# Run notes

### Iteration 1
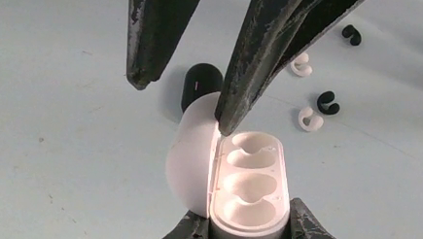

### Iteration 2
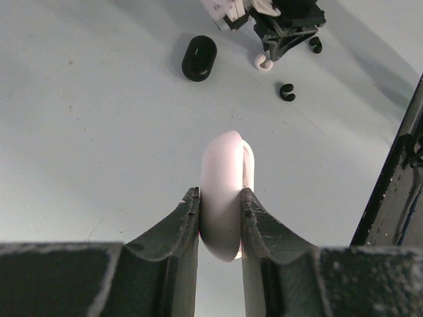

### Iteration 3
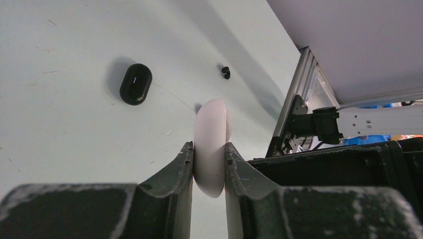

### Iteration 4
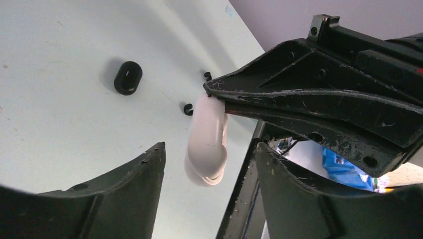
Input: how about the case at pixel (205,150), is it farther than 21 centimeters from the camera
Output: No.
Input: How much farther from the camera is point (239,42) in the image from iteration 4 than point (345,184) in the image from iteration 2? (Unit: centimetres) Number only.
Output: 23.8
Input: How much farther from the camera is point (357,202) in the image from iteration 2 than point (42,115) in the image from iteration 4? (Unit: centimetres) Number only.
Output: 13.2
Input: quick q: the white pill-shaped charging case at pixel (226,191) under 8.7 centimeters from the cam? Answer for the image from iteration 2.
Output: No.
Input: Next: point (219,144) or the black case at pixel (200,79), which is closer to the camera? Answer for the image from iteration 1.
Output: point (219,144)
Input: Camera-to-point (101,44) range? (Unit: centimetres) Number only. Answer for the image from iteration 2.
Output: 36.5
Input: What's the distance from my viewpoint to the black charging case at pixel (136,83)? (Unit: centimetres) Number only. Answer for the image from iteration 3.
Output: 31.5
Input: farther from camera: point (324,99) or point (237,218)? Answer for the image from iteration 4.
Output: point (237,218)
